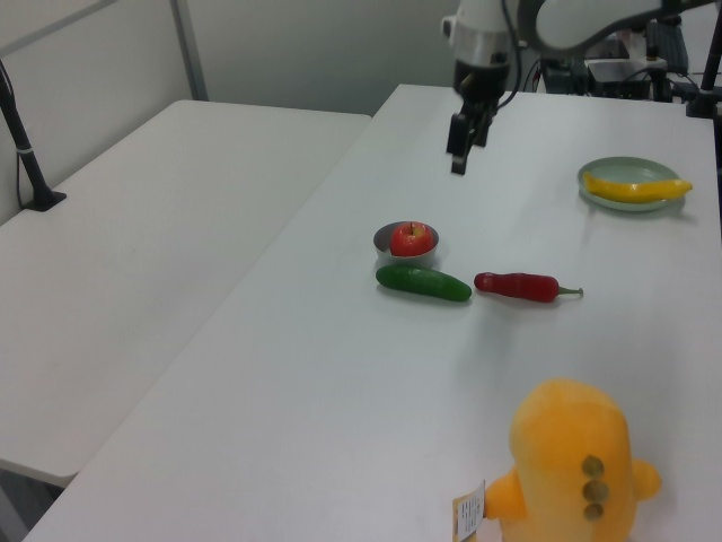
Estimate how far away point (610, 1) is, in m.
0.763
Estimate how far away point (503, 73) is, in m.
0.943
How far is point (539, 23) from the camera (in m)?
0.785
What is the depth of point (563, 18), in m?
0.772
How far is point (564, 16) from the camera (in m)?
0.771
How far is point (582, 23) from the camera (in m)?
0.774
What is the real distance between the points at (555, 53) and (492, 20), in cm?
11.2
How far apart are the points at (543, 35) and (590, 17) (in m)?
0.054
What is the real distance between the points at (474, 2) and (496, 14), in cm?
3.2
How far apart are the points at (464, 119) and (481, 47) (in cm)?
9.7
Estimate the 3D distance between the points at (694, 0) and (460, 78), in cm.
30.3
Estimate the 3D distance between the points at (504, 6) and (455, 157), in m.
0.223
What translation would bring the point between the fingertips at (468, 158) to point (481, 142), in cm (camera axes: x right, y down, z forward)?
2.3, -2.9, 2.4
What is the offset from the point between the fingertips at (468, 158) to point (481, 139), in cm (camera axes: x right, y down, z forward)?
2.3, -3.4, 2.0
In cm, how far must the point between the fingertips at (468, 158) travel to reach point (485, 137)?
4.8
